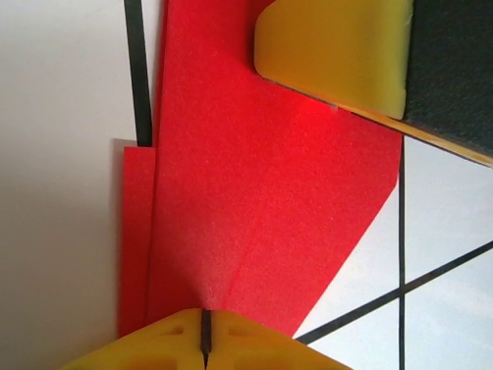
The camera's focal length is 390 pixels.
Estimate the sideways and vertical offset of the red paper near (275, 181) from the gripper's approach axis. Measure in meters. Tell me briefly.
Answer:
The gripper should go 0.019 meters right and 0.027 meters up.
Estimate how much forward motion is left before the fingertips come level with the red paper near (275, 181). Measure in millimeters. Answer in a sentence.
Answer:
The gripper's remaining advance to be level with the red paper near (275, 181) is 27 millimeters.
